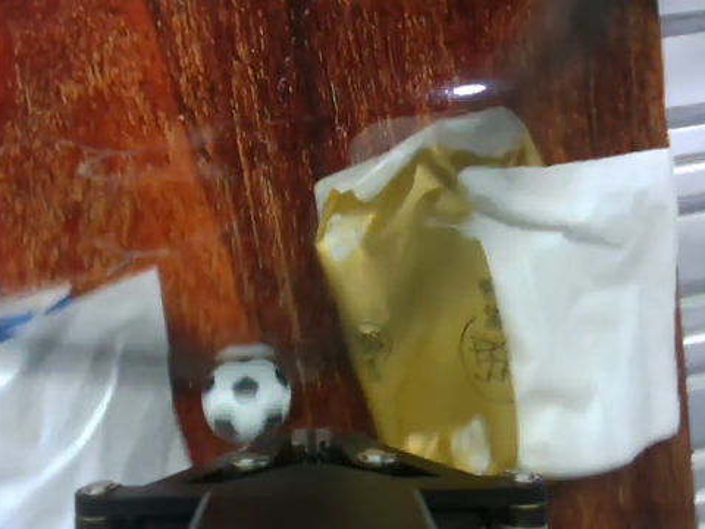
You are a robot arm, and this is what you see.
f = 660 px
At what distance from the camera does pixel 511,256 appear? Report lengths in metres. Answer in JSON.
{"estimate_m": 0.253}
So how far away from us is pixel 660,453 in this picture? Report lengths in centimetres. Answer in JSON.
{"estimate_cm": 32.1}
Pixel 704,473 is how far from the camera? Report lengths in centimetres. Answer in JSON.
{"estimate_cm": 32.7}
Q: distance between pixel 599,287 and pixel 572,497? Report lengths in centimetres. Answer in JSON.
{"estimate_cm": 10.3}
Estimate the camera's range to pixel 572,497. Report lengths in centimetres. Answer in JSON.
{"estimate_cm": 31.6}
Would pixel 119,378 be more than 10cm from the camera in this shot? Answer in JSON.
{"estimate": true}
